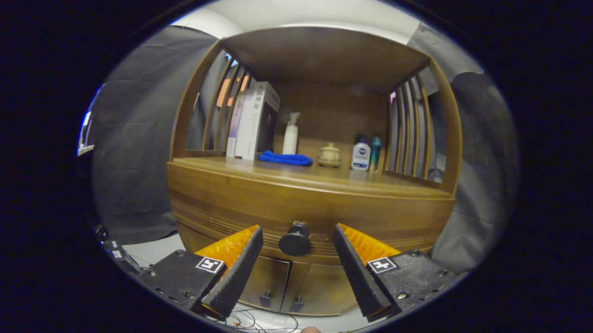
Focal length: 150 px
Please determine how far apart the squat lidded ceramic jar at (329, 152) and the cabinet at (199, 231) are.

About 16.3 inches

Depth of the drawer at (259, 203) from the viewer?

About 7.4 inches

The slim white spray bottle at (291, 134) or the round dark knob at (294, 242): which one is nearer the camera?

The round dark knob

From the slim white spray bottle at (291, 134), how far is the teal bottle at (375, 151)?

About 12.0 inches

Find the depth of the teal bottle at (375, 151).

About 19.2 inches

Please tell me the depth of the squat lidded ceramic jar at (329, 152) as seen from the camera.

About 17.6 inches

